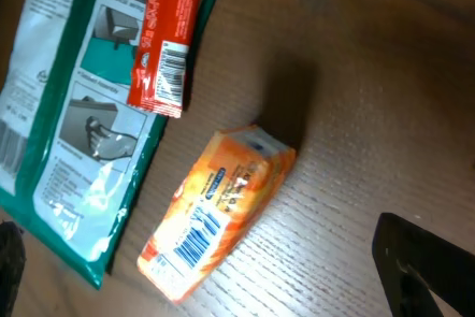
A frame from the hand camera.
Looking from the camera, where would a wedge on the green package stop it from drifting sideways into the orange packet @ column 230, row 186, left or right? right
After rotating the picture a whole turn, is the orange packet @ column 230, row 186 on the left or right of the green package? right
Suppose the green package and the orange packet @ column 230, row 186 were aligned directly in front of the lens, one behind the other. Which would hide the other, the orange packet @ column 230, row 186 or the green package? the orange packet
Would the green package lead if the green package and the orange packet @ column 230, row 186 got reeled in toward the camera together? no
